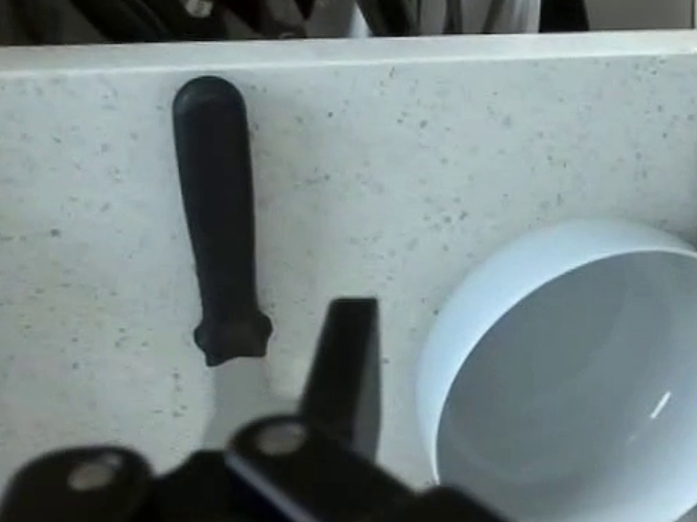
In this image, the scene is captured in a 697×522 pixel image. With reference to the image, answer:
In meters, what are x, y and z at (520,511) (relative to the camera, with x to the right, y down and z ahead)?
(0.094, 0.136, 0.563)

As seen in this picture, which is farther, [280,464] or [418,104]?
[418,104]

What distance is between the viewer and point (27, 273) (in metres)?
0.452

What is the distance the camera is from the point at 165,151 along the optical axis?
443 millimetres

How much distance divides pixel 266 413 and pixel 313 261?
7.9 cm

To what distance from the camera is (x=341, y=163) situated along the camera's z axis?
1.527 ft

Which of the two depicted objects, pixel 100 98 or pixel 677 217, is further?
pixel 677 217

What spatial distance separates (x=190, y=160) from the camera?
1.406 feet

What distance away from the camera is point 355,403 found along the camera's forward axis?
0.128 m

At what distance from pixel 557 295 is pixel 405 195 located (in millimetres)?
104

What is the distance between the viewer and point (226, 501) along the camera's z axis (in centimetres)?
11.5

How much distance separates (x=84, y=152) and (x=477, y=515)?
0.366m

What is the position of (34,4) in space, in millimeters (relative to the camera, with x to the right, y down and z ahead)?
(-148, -122, 510)

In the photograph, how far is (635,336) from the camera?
0.549 metres

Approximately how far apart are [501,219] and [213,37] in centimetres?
17.1

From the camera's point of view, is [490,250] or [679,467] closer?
[490,250]

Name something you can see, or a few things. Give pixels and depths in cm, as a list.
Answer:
- black-handled knife [223, 212]: 44.1 cm

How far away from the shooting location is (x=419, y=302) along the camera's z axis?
1.668 ft
